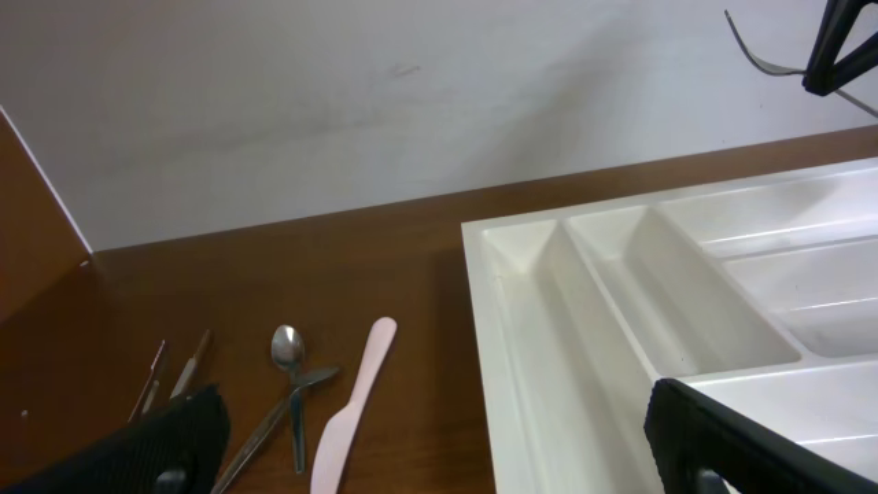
> how do i move the hand so it points straight at the pink knife, left/right and up/down
I need it in cm. Use a full sentence.
For the TCP to aim directly at the pink knife, the required in-plane correction is 7.0 cm left and 17.6 cm down.
> How much does the wrist need to advance for the fingertips to be even with the pink knife, in cm? Use a full sentence.
The axial distance from the jaws to the pink knife is 14.3 cm.
> Where does the spoon located at column 288, row 345 sit laterally compared with the fingertips, in cm? Use a full sentence.
The lateral move that lines the hand up with the spoon located at column 288, row 345 is 12.6 cm left.
> tcp to the spoon located at column 288, row 345 along the approach axis, how far
I need it in cm. Use a full sentence.
The forward distance from the fingertips along the tool axis to the spoon located at column 288, row 345 is 22.5 cm.
